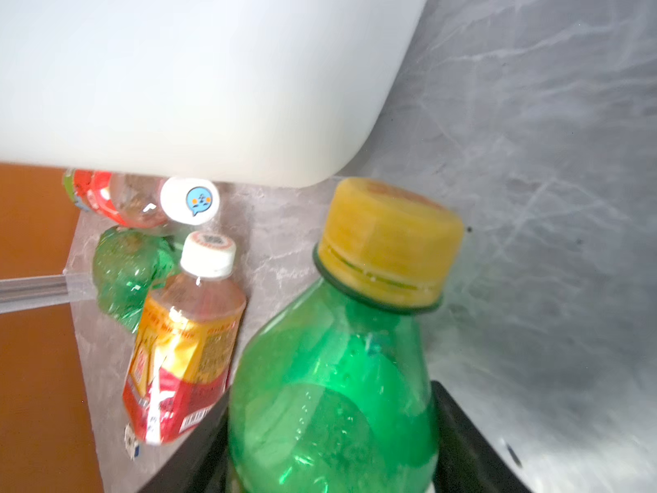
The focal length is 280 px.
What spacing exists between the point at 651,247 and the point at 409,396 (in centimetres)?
8.5

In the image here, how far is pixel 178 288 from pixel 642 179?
210 millimetres

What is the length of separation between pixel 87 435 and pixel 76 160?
65.6 cm

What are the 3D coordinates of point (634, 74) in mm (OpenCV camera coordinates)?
(93, -49, 81)

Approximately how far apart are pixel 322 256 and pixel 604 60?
107 millimetres

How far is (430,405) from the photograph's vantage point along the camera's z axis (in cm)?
7.8

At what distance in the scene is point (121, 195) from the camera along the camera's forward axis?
0.704 ft

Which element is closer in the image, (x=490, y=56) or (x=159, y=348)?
(x=490, y=56)

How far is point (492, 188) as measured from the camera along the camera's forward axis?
10.5 centimetres

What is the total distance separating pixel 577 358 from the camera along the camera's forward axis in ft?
0.304

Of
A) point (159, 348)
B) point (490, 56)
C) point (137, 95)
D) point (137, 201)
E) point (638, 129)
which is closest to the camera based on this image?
point (137, 95)

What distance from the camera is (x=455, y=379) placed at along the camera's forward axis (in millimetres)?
117

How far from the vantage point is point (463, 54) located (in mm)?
109

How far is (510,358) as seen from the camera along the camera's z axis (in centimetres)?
10.5

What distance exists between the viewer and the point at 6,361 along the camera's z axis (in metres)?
0.502

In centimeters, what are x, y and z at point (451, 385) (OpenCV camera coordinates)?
(5.2, 5.5, 11.8)

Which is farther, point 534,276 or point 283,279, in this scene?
point 283,279
